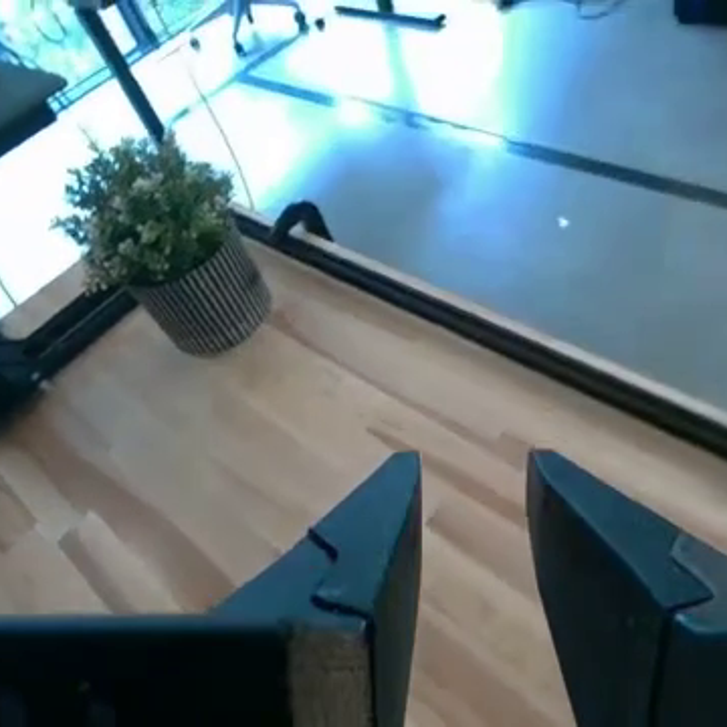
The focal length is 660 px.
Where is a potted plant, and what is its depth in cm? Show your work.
Location: (152, 221)
Opposite edges: (70, 171), (269, 306)
Size in the image = √((269 − 70)² + (306 − 171)²) = 240 px
Actual size ≈ 24.2 cm
Distance from the camera = focal length × actual size / size in the image = 660 × 24.2 / 240 = 66.5 cm
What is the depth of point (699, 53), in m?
2.461
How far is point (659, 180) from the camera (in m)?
2.053
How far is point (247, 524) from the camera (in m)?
0.601
